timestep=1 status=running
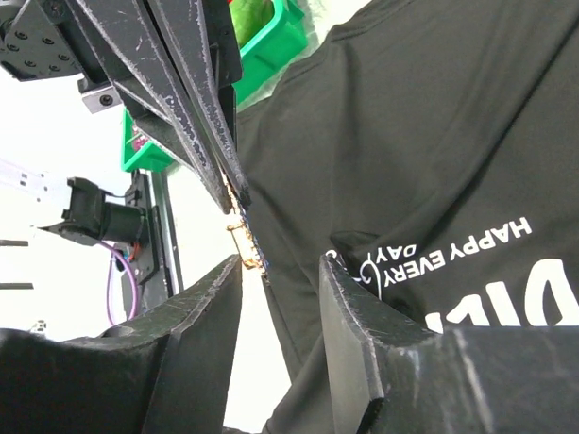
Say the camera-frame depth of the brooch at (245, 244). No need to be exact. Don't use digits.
Fifteen centimetres.
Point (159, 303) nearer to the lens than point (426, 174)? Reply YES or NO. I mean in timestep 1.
NO.
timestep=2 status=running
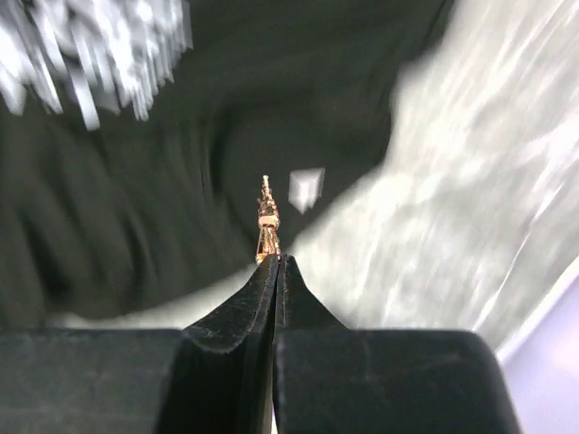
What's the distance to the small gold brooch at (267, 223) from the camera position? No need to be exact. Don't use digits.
Fifteen centimetres.
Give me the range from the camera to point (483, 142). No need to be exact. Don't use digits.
Thirty-three centimetres.
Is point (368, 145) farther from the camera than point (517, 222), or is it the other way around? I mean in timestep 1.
Point (368, 145).
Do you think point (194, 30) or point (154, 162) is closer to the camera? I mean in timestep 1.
Point (194, 30).
